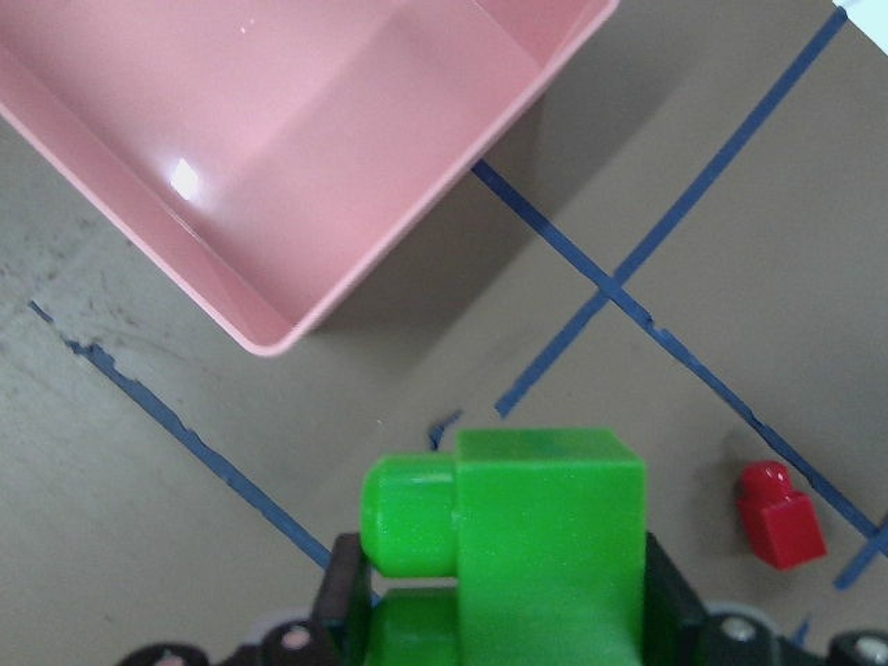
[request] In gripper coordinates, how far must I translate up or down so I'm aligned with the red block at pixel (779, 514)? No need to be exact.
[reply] 71 mm down
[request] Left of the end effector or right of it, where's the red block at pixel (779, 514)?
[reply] right
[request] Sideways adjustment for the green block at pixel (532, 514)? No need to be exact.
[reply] 5 mm to the right
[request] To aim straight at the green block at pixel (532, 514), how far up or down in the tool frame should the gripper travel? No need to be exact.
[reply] 26 mm up
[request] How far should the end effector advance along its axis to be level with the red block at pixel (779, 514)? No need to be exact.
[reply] 208 mm
